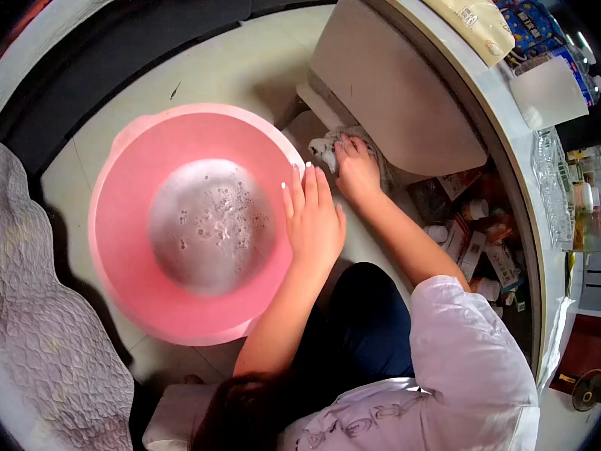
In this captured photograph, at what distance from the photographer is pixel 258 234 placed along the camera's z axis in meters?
0.504

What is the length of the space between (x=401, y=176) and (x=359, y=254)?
230 mm

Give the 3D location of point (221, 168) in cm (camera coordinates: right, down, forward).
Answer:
(-17.8, -13.0, 49.2)

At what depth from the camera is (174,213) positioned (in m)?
0.460

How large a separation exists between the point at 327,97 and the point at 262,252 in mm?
358

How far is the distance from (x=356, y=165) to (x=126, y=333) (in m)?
0.681

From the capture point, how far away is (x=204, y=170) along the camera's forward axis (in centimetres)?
48.1

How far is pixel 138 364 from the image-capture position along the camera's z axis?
0.436 metres

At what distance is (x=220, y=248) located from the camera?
1.603 ft

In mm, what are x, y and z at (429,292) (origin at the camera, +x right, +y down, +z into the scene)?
(157, 80, 240)

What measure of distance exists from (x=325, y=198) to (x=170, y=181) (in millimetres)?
367

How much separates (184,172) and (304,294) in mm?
387

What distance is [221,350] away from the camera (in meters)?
0.504

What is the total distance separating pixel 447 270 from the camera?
0.932ft

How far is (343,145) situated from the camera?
0.404 meters

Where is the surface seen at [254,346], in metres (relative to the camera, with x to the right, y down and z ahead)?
(-0.062, 0.161, 0.275)

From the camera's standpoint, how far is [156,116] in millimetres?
292

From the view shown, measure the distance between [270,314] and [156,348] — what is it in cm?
42.7
